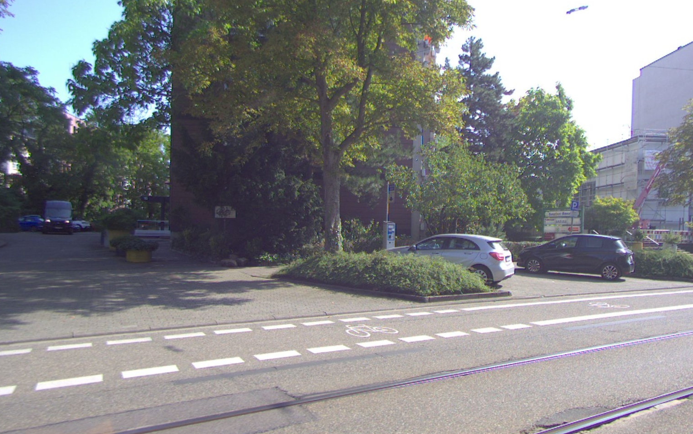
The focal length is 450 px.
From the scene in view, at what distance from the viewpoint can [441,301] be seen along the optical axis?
32.1 feet

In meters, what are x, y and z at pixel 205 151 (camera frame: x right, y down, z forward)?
(-4.67, -2.10, 15.15)

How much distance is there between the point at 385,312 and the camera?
8241 mm

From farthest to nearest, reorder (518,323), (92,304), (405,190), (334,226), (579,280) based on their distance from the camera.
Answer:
(405,190) > (579,280) > (334,226) > (92,304) > (518,323)

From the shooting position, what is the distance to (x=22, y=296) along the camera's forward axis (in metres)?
9.05

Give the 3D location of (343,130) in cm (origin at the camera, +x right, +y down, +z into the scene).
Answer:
(-9, -233, 1286)

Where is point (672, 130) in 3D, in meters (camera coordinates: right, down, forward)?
(19.53, -4.94, 26.66)

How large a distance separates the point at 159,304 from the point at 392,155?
1338cm

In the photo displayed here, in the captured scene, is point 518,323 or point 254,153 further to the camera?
point 254,153

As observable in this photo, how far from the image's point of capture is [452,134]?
1378 centimetres

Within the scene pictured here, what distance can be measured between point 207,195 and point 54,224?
1079 inches

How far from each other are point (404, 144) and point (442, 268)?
1252 cm

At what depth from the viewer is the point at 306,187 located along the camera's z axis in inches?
626

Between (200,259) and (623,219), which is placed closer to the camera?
(200,259)

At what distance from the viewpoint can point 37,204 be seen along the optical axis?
55.2 meters

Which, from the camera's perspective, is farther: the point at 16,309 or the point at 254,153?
the point at 254,153

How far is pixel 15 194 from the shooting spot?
163ft

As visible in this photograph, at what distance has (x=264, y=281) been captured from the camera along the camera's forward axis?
38.7ft

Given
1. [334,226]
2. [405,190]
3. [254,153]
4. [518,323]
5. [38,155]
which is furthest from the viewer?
[38,155]

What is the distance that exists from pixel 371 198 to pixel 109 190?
60244mm

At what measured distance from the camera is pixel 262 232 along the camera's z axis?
1731 cm

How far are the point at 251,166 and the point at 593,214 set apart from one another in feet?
124

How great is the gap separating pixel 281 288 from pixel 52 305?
4499mm
